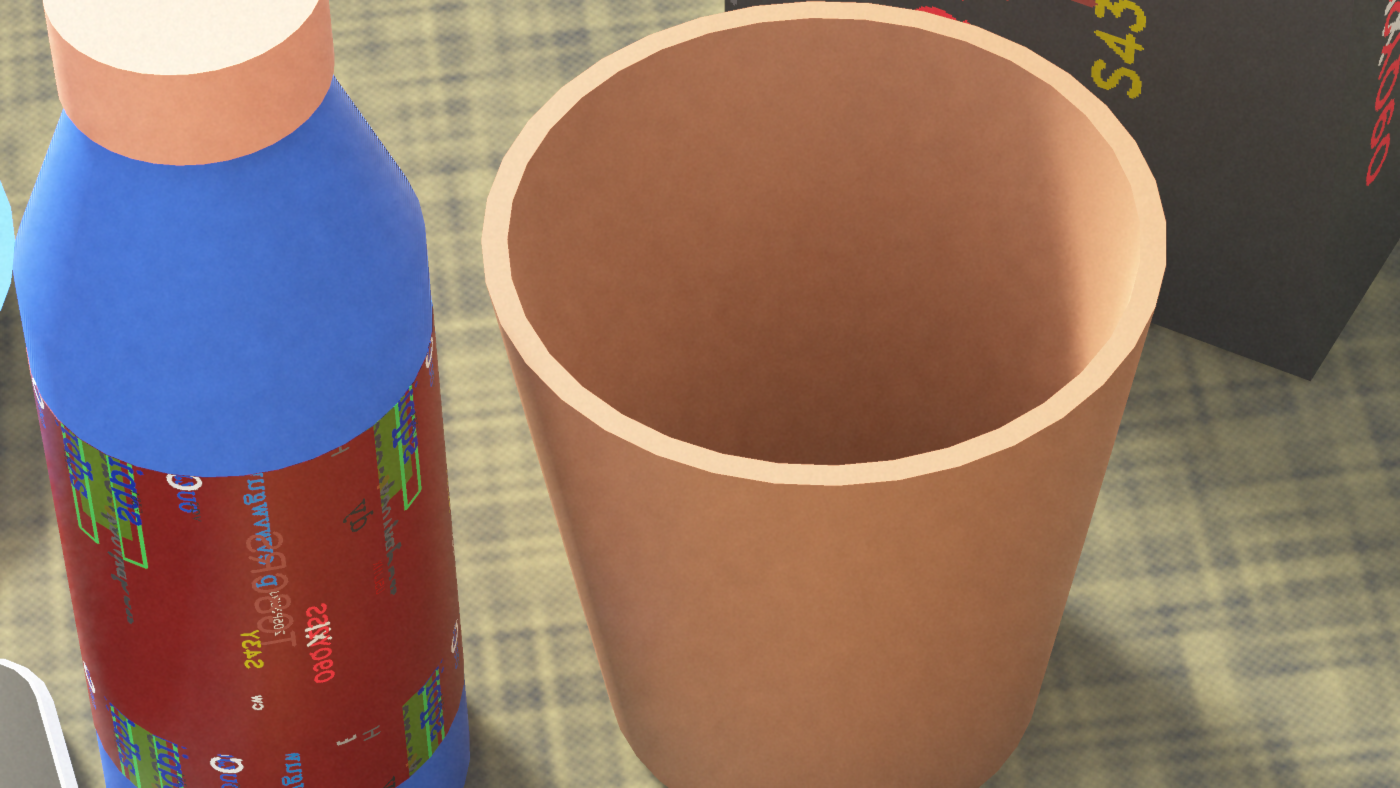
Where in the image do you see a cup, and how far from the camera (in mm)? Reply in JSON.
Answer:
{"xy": [823, 325], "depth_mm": 588}

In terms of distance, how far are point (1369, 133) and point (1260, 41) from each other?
0.027 m

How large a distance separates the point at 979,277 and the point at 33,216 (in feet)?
0.416

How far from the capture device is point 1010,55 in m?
0.555

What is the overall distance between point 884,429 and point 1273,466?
0.182 ft

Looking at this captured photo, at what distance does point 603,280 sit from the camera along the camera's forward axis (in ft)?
1.860

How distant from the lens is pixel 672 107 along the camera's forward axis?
0.562 metres

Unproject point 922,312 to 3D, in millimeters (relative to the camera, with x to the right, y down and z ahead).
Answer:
(28, -10, 583)

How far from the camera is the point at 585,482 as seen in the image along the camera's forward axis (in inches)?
20.84

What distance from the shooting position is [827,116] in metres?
0.569

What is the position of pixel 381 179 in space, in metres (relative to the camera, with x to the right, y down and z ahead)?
(-0.035, -0.024, 0.509)

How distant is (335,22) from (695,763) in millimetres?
158

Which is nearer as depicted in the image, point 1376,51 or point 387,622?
point 387,622

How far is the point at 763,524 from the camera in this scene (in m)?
0.516

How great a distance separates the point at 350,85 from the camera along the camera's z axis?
669 mm

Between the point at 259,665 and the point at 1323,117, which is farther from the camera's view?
the point at 1323,117

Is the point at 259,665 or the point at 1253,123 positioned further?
the point at 1253,123

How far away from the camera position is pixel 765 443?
0.599m
